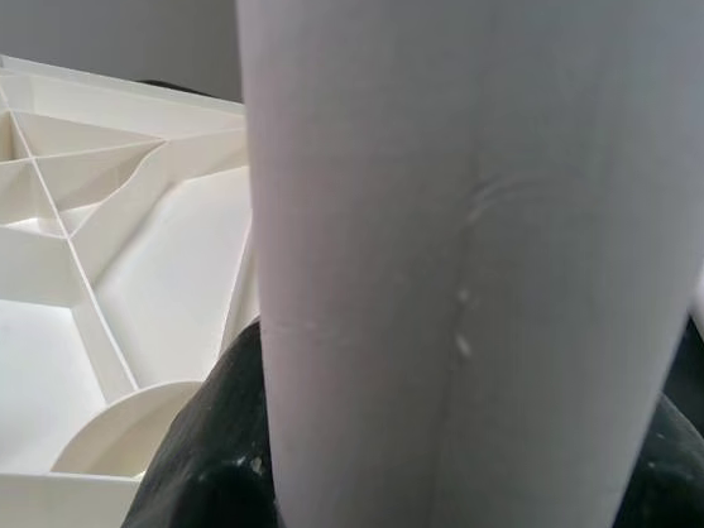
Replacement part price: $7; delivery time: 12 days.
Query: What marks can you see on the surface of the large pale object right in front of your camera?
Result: Small whitish scuffs and a faint line
Query: I want to know how far the held leg at x=465, y=220 is from the spot at x=20, y=162. Answer in millimetres.
Result: 328 millimetres
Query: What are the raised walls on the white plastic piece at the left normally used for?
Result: Stiffening the plastic
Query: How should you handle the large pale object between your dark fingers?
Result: Keep a firm, even grip on it and move it slowly so it doesn't knock the white ribbed plastic.
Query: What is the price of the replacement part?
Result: $7
Query: Identify the one closer to the camera: the spot at x=699, y=353 or the held leg at x=465, y=220.
Result: the held leg at x=465, y=220
Query: Give me the difference in range between the spot at x=20, y=162 and the spot at x=392, y=173, the first being farther. Answer in millimetres.
Result: 252 millimetres
